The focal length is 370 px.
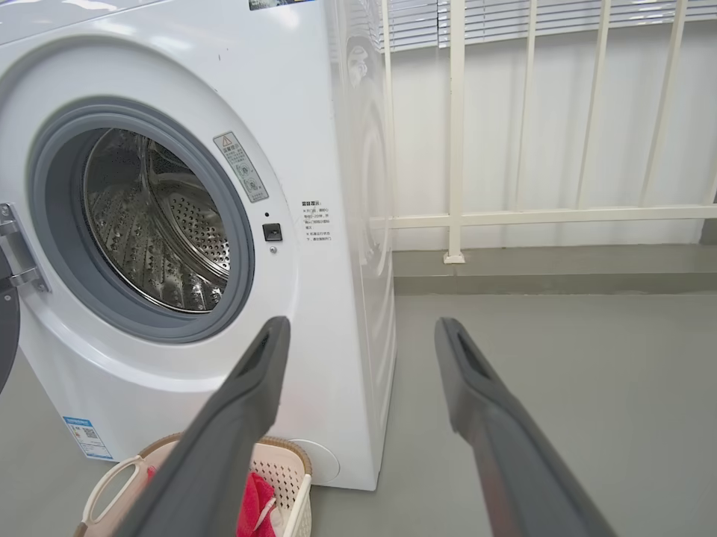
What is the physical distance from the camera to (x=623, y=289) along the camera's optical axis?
1148mm

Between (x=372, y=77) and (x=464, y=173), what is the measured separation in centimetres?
72.6

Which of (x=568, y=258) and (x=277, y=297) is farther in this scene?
(x=568, y=258)

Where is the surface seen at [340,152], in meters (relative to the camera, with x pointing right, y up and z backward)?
(-0.020, 0.122, -0.382)

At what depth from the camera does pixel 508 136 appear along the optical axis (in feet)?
3.794

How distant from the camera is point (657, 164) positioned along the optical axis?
111.4cm

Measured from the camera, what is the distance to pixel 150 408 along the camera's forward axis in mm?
584

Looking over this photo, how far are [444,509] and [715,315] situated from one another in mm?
978

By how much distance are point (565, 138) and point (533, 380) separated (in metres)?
0.765

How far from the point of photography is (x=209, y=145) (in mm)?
413

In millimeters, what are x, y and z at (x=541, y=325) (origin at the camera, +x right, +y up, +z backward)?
(510, -160, -1027)

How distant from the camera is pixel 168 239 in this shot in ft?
2.546

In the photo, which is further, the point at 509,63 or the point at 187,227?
the point at 509,63

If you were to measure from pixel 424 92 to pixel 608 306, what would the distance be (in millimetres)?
855

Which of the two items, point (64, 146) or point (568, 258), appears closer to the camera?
point (64, 146)

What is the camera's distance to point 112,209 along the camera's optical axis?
0.635m

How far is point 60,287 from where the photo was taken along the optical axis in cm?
53.8

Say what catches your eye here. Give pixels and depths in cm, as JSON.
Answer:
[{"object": "white railing", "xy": [544, 216], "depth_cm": 116.8}]
